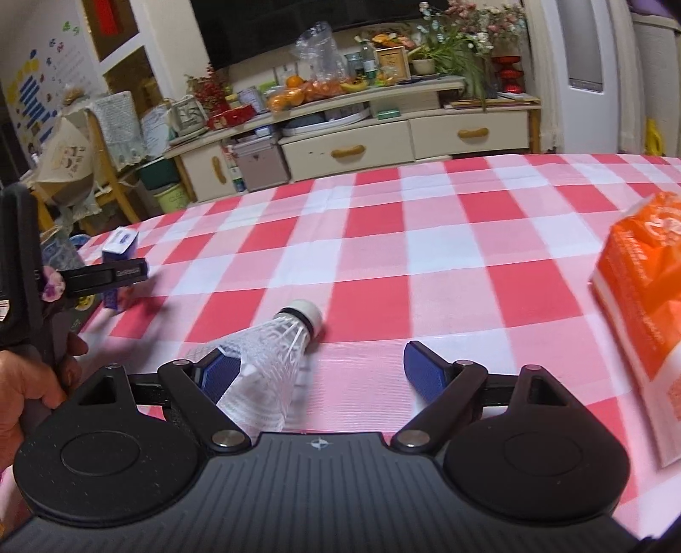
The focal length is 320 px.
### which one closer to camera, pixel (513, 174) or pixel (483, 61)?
pixel (513, 174)

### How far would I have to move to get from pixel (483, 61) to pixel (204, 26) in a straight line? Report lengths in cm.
about 120.6 cm

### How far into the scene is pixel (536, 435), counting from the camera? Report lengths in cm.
about 4.9 cm

